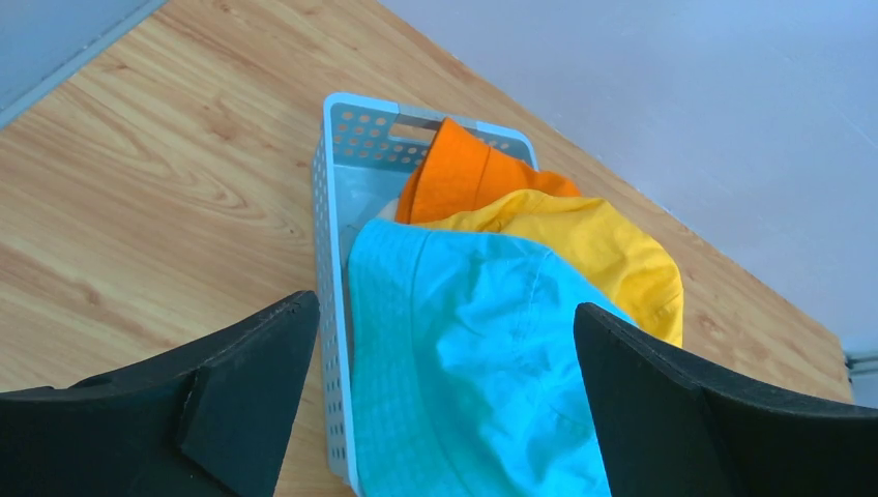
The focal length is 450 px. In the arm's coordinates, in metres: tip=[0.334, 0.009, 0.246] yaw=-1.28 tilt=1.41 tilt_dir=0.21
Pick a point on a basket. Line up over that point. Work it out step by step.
Basket: at (329, 259)
Spot straight below the gripper: (299, 412)
Offset right in the picture ≈ -0.010 m (as if seen from straight overhead; perspective puts the point's pixel right of the landing spot)
Offset up in the picture ≈ 0.091 m
Picture right, in the arm's axes = (cos(yaw), sin(yaw)) = (cos(-1.28), sin(-1.28)) = (0.287, -0.958)
Picture up, in the arm's axes = (-sin(yaw), cos(yaw)) = (0.958, 0.287)
Move = offset right × picture right + offset up × picture up = -0.010 × (0.287, -0.958) + 0.091 × (0.958, 0.287) = (0.084, 0.036) m
Target = tip + move = (0.334, 0.009) + (0.084, 0.036) = (0.418, 0.045) m
Length of the move = √(0.084² + 0.036²) = 0.091 m
Lined up to begin with (within 0.02 m)? 0.091 ≥ 0.02, so no
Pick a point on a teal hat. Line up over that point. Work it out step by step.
Teal hat: at (471, 353)
Spot straight below the gripper: (299, 412)
Offset right in the picture ≈ 0.064 m
Offset up in the picture ≈ 0.018 m
Picture right, in the arm's axes = (cos(yaw), sin(yaw)) = (cos(-1.28), sin(-1.28)) = (0.287, -0.958)
Picture up, in the arm's axes = (-sin(yaw), cos(yaw)) = (0.958, 0.287)
Move = offset right × picture right + offset up × picture up = 0.064 × (0.287, -0.958) + 0.018 × (0.958, 0.287) = (0.036, -0.056) m
Target = tip + move = (0.334, 0.009) + (0.036, -0.056) = (0.370, -0.047) m
Length of the move = √(0.036² + (-0.056)²) = 0.067 m
Lined up to begin with (within 0.02 m)? 0.067 ≥ 0.02, so no
